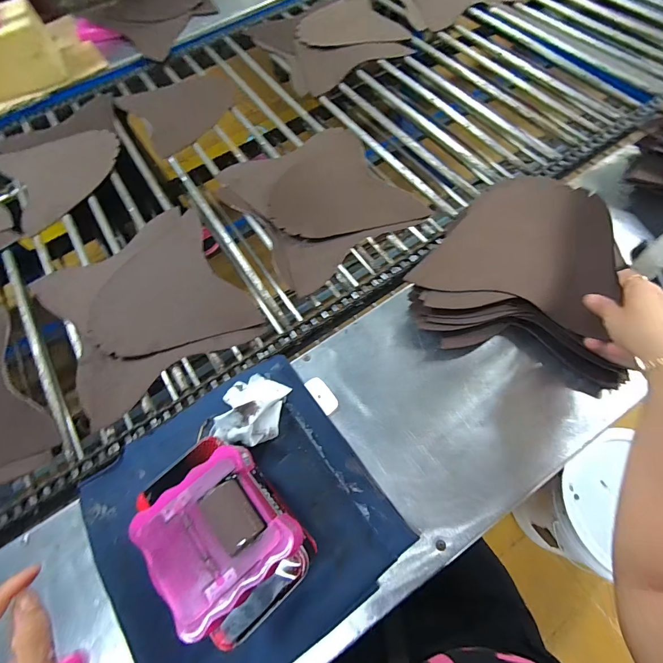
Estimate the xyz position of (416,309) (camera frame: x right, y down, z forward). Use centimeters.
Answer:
(11.7, -3.0, 48.6)

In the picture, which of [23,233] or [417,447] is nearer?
[417,447]

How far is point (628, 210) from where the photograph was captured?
57.4 centimetres

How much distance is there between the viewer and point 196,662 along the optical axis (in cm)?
35.0

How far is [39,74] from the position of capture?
0.782 metres

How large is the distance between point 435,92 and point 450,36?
22.0cm

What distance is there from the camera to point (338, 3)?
89.1cm

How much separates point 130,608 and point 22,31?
3.491 ft

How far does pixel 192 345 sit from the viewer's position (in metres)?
0.529

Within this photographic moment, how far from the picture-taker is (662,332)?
32.5 centimetres

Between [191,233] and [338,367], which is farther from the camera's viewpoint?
[191,233]

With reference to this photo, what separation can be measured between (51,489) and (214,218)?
46.8cm

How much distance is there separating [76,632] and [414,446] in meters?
0.425

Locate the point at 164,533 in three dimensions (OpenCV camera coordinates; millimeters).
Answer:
(-140, 169, 294)

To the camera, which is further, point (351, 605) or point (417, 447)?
point (417, 447)

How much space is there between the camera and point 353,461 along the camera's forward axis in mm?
431

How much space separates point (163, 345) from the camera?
0.525 m

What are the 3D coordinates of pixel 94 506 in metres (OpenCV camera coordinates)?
(-0.280, 0.207, 0.417)

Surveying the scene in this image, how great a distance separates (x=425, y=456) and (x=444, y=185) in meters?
0.470

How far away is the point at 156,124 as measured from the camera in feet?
2.466

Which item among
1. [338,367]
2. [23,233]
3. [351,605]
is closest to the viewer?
[351,605]

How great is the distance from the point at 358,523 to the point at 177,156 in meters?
0.725

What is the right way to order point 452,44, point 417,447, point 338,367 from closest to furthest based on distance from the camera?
1. point 417,447
2. point 338,367
3. point 452,44
